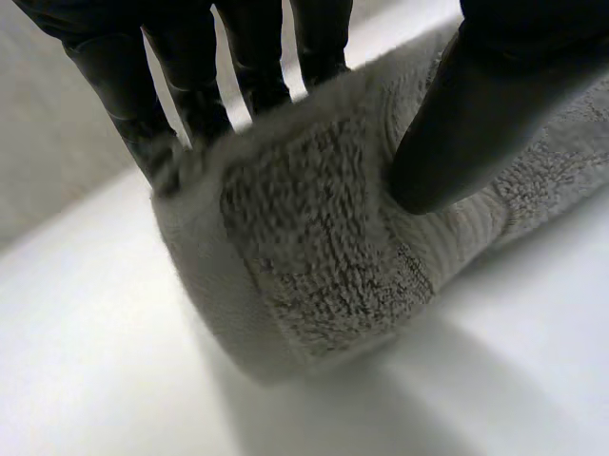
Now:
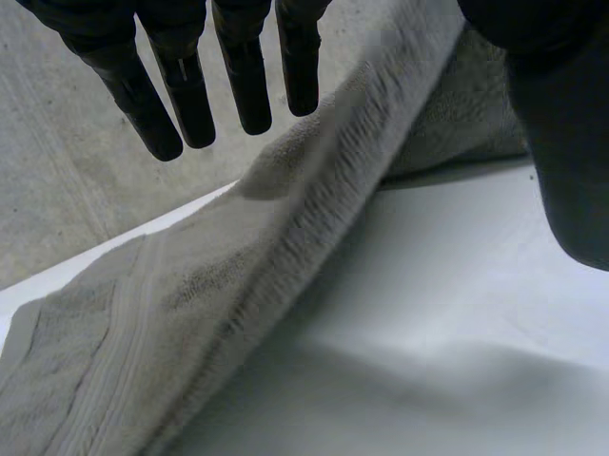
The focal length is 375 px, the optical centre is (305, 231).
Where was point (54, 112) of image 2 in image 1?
out of view
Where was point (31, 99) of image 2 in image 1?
out of view
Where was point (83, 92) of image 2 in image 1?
out of view
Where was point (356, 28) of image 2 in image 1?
out of view
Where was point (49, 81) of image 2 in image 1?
out of view
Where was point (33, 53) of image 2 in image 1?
out of view
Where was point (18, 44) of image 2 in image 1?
out of view
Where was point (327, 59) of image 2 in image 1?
out of view
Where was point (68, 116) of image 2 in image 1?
out of view
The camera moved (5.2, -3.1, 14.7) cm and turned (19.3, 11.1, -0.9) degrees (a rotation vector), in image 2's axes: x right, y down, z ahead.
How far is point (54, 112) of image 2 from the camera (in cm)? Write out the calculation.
Match in image 1: out of view, so can't triangulate
Depth by eye ≈ 50.6 cm
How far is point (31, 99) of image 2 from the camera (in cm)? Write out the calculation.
Match in image 1: out of view, so can't triangulate
Depth by eye ≈ 48.9 cm
